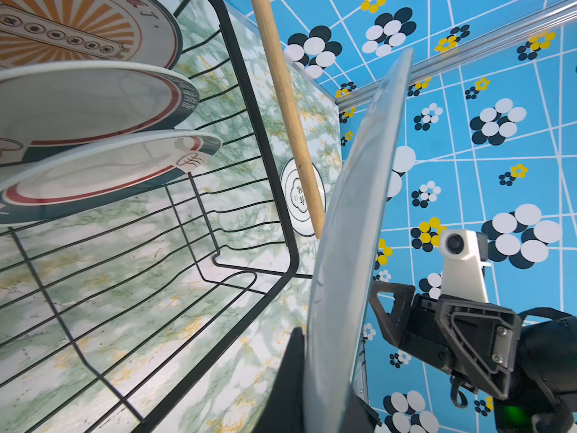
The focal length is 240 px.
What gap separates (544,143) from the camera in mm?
497

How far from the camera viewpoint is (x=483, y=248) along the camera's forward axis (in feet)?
0.832

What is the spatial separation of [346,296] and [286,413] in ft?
0.099

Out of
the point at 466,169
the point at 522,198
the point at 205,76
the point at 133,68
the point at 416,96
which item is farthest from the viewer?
the point at 416,96

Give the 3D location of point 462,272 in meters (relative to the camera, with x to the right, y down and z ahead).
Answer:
(0.191, 0.057, 0.252)

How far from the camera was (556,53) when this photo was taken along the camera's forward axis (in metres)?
0.481

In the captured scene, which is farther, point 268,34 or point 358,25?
point 358,25

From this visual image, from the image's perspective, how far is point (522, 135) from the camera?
523 mm

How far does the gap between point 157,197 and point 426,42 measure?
0.716 meters

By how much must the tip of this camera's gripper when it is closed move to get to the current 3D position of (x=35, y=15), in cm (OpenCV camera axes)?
(-18.7, -17.8, 8.5)

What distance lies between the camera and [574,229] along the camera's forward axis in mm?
465

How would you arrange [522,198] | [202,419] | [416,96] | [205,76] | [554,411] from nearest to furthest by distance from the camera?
[554,411] → [202,419] → [205,76] → [522,198] → [416,96]

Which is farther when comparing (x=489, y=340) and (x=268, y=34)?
(x=268, y=34)

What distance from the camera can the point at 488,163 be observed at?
22.27 inches

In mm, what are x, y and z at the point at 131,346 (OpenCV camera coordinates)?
(-180, 139, 309)

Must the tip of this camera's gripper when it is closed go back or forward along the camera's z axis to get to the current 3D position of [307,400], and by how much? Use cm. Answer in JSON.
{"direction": "back", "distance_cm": 3.1}

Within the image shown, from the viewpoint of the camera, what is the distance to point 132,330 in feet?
1.019

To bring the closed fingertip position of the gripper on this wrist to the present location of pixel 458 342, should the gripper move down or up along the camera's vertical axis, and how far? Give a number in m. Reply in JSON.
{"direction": "down", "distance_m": 0.050}

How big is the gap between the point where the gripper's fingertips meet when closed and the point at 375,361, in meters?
0.782

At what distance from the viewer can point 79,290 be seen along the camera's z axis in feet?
0.910

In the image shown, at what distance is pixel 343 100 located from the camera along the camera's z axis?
2.645 feet

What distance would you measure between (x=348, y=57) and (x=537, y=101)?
47.0 cm

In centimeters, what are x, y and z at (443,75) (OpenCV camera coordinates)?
(44.7, -37.8, 63.6)

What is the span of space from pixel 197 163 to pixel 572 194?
74.4 cm

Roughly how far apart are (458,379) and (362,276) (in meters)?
0.251

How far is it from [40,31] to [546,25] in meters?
0.888

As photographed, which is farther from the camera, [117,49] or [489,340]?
[117,49]
